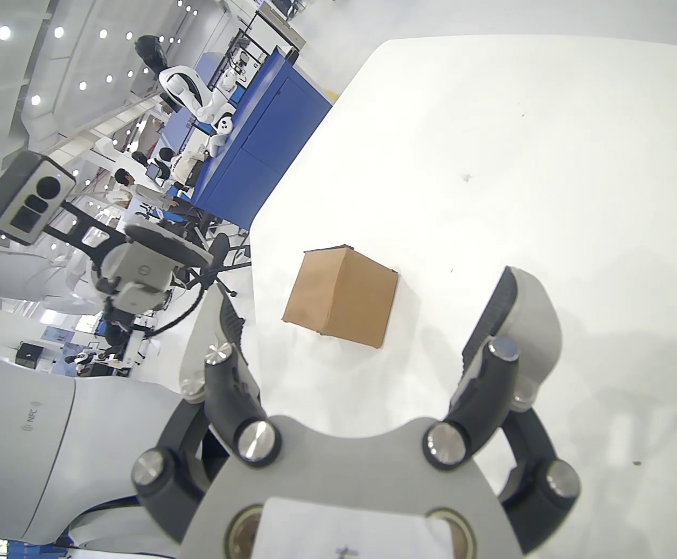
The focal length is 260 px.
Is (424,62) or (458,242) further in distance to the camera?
(424,62)

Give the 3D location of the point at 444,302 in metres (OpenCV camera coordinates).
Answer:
(0.100, 0.020, 0.232)

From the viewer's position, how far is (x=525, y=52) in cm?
25.4

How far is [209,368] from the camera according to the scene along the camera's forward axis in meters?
0.079

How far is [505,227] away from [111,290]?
33.4 cm

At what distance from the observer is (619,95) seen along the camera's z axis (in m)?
0.173

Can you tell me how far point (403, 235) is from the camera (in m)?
0.297

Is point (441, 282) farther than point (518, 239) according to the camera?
Yes

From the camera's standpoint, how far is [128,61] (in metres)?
4.288

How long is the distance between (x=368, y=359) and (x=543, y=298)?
0.217 m

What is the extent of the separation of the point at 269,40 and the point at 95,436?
5354mm

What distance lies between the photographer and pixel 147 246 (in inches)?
8.55

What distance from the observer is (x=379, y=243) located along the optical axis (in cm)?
32.1

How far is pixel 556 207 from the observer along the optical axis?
188 millimetres

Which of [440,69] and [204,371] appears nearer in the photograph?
[204,371]

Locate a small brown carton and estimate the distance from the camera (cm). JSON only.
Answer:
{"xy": [341, 296], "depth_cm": 23.8}

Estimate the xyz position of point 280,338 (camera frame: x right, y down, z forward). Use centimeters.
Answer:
(-8.6, 9.2, 41.5)

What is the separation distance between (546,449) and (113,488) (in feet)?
1.559
